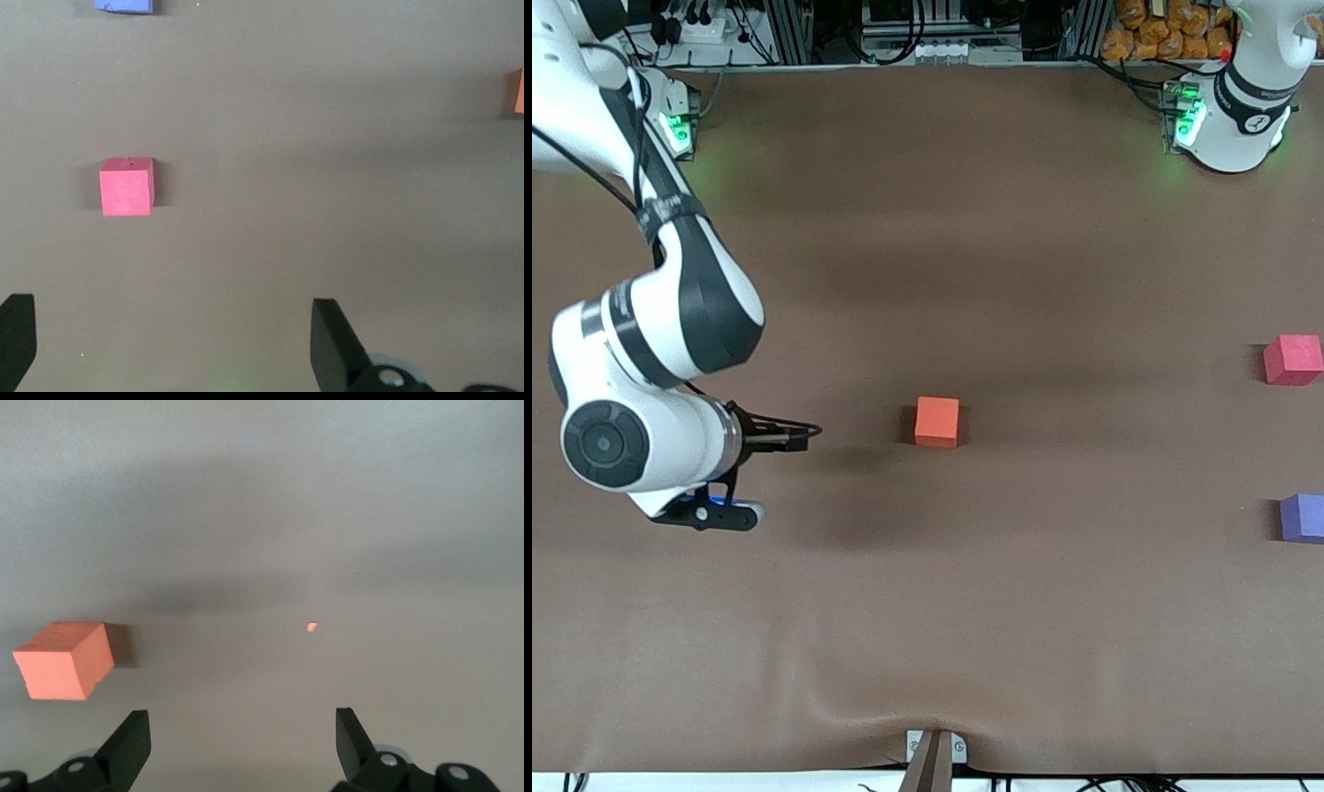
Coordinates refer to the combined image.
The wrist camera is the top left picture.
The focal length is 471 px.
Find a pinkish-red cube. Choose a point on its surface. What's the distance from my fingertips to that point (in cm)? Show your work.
Where the fingertips would meet: pixel (174, 325), depth ≈ 16.4 cm
Pinkish-red cube: pixel (127, 188), depth ≈ 58.1 cm
Forward = object depth − fingertip depth = 58.1 − 16.4 = 41.7 cm
Right of the fingertips ≈ -8.3 cm
Down from the fingertips ≈ -1.3 cm
Distance = √(forward² + right² + down²) = √(41.7² + (-8.3)² + (-1.3)²) = 42.5 cm
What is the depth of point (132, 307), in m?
0.681
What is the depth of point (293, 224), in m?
0.656
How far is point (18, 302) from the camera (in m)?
0.140
